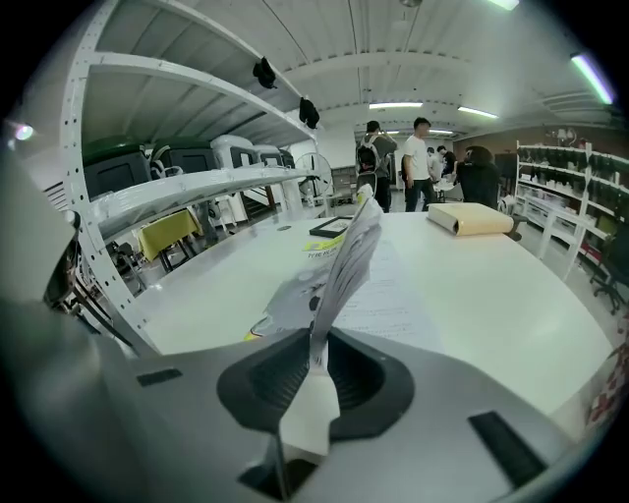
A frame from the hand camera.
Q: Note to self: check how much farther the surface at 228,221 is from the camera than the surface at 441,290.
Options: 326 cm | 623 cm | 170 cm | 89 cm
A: 326 cm
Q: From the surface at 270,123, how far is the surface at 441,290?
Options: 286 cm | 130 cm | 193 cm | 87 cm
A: 130 cm
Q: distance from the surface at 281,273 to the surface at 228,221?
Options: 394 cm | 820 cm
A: 394 cm
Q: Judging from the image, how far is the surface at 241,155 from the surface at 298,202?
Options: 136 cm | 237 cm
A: 136 cm
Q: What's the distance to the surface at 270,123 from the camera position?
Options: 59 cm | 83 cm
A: 83 cm
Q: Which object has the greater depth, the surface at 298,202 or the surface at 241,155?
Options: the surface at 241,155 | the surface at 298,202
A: the surface at 298,202
